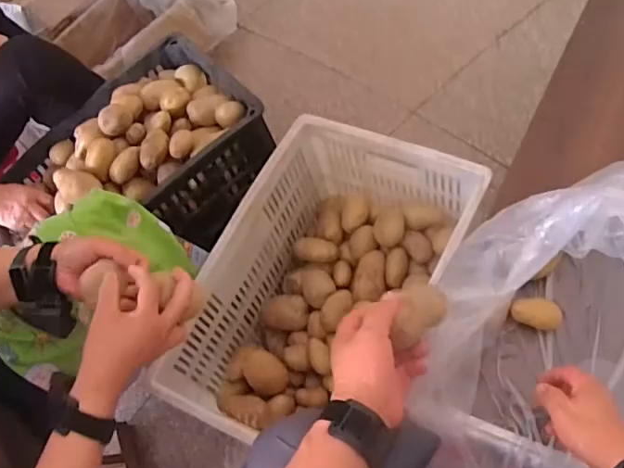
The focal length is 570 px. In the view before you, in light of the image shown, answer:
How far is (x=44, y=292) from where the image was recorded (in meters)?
0.609

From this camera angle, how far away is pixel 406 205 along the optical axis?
912mm

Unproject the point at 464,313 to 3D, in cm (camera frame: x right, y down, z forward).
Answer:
(17.0, 8.7, 61.9)

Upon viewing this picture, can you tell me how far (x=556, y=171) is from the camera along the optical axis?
74.4cm

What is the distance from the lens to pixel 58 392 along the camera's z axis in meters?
0.502

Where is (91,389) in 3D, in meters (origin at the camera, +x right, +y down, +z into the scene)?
(-0.204, 0.128, 0.478)

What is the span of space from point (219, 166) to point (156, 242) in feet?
0.573

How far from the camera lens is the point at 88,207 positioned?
0.743 meters

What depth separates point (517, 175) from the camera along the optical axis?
0.764 m

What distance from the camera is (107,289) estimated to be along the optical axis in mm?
535

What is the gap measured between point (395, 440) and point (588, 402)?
0.195 metres

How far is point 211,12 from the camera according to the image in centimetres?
133.0

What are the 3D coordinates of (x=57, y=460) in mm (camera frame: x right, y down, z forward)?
(-235, 181, 444)

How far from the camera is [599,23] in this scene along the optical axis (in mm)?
889
